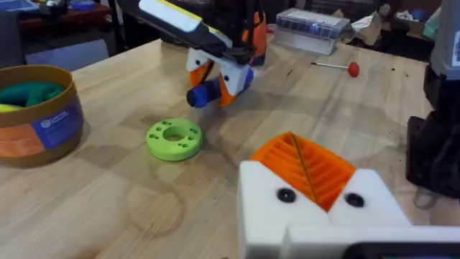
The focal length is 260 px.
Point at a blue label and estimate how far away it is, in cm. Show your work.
Pixel: (56, 128)
Opposite edges: (39, 137), (82, 115)
Size in pixels = √((82 − 39)² + (137 − 115)²) = 48 px
Real size ≈ 6.6 cm
Distance = focal length × real size ÷ size in pixels = 260 × 6.6 ÷ 48 = 35.8 cm
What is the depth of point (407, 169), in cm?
40.5
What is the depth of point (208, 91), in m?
0.468
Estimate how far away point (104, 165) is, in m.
0.382
